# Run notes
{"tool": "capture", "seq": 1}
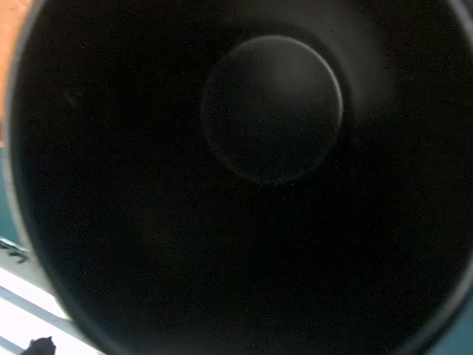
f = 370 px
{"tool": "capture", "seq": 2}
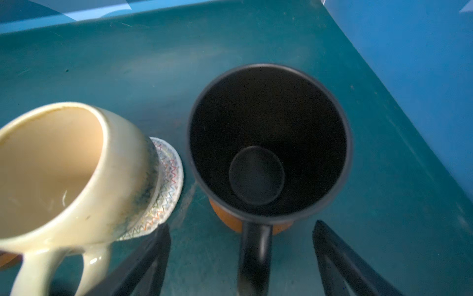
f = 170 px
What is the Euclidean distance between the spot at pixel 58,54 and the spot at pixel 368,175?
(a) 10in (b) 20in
b
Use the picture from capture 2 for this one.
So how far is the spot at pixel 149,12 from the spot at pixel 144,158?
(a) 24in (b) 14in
b
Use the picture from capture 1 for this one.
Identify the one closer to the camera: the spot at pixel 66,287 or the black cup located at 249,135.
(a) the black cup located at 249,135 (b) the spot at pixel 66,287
b
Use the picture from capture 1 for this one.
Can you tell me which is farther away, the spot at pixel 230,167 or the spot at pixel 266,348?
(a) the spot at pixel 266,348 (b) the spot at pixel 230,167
b
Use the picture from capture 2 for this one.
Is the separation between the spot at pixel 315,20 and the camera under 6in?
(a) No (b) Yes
a
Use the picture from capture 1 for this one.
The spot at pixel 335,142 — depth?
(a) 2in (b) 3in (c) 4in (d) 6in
d
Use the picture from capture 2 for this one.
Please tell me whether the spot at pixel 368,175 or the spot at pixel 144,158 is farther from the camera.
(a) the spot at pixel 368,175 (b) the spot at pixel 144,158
a
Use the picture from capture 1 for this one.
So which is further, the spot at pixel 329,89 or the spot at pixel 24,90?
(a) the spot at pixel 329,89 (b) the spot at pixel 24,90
a
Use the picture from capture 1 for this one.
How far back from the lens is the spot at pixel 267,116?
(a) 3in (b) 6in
b
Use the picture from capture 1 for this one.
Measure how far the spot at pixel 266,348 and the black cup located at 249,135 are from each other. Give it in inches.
3in
